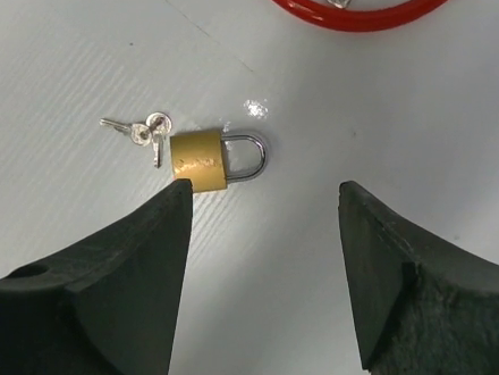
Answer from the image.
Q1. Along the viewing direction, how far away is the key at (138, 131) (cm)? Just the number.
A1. 28

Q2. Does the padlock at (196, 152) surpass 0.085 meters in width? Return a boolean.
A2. false

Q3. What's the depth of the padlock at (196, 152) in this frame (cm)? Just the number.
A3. 27

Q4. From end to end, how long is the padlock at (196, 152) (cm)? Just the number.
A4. 6

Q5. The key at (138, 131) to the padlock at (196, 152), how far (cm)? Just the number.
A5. 4

